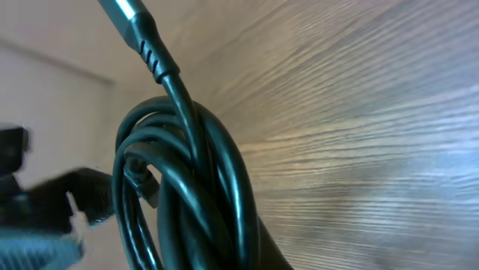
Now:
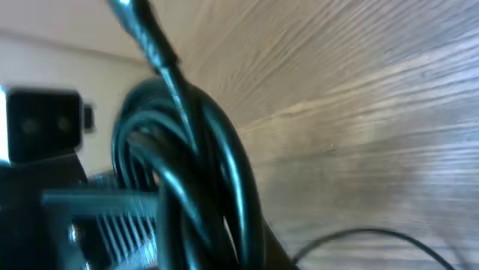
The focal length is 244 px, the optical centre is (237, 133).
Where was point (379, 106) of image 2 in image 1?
[312, 157]
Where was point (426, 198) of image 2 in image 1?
[341, 243]
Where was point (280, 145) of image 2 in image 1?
hidden
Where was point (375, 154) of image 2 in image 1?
[305, 199]
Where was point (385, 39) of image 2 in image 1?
[322, 102]
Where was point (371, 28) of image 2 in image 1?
[312, 91]
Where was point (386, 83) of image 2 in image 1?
[319, 138]
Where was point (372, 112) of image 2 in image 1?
[306, 162]
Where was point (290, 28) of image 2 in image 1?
[247, 75]
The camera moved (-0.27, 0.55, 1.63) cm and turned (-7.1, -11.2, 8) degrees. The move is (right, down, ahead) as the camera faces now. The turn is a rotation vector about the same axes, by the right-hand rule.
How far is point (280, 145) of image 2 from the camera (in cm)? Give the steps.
Match in image 1: hidden, so can't triangulate
Depth by eye: about 37.6 cm
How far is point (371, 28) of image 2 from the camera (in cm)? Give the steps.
Match in image 1: (312, 91)
Lens distortion: small
With the camera's turn undone = (312, 91) rotated by (7.1, 11.2, -8) degrees = (362, 39)
Shift in y = 39 - 28 = 11 px
Pixels from centre = 39 - 133 = -94 px
Depth = (focal length * move down - pixels from centre * move ahead) / shift = (244 * 0.55 - (-94) * 1.63) / 11 = (134.2 - (-153.22)) / 11 = 287.42 / 11 = 26.1 cm
